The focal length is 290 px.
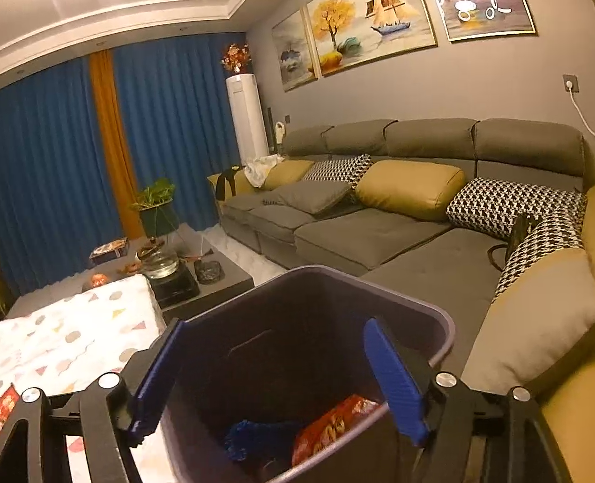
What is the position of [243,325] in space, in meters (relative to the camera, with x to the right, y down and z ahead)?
(-0.065, 0.103, 0.339)

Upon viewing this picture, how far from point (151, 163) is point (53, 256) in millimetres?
1573

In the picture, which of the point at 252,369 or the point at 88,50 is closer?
the point at 252,369

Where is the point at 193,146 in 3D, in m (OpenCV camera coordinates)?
(-1.193, -1.114, 3.089)

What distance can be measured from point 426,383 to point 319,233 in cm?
137.5

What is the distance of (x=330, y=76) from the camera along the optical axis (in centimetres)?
227.0

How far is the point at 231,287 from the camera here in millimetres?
1023

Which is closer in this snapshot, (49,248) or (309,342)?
(309,342)

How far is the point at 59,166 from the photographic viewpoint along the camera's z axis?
2254 millimetres

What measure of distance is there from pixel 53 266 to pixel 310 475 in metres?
3.53

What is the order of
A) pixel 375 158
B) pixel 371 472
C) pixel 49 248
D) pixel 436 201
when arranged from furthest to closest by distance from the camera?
pixel 49 248 > pixel 375 158 > pixel 436 201 > pixel 371 472

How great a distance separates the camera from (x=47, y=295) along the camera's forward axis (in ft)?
6.85

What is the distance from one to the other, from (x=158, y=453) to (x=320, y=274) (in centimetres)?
27.0

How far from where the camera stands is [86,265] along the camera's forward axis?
102.99 inches

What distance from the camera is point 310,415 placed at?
0.38 metres

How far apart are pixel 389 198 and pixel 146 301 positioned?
1366mm

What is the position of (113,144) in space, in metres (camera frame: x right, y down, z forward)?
(-1.986, -1.083, 2.571)

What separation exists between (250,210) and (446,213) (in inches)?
53.70

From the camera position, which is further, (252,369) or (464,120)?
(464,120)

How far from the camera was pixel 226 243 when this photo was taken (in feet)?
8.96

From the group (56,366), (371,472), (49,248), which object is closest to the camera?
(371,472)

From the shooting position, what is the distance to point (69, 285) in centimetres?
225.4

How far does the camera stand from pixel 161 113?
9.172 ft
